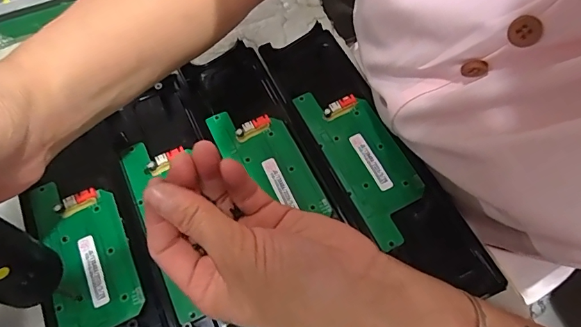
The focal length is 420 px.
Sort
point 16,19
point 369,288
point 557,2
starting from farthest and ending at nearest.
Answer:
point 16,19
point 369,288
point 557,2

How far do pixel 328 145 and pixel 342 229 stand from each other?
115 mm

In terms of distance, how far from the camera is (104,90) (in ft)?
0.70

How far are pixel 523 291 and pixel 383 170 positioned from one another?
0.703 feet

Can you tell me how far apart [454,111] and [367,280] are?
0.294 ft

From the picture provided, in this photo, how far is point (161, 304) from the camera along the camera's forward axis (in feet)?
0.90

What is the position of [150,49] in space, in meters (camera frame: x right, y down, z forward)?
(-0.079, -0.064, 0.234)

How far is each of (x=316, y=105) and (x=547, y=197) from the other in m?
0.19

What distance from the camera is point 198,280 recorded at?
21.1cm

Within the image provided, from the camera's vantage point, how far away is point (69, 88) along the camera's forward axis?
19.1cm

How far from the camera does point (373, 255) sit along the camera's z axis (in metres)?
0.20

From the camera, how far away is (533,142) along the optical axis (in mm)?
166

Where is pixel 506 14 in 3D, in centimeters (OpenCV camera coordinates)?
(8.2, -5.6, 15.8)

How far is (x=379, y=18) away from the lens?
8.53 inches

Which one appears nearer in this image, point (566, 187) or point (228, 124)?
point (566, 187)

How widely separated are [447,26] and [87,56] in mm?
166

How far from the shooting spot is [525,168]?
0.18 metres

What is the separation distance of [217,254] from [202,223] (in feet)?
0.05

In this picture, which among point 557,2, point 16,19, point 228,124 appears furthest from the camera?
point 16,19

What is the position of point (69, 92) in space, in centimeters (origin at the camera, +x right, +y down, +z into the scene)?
(-10.1, -3.2, 19.1)

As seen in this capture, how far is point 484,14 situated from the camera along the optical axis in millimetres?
164

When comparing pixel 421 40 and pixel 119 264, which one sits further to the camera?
pixel 119 264

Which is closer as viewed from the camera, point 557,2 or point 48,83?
point 557,2
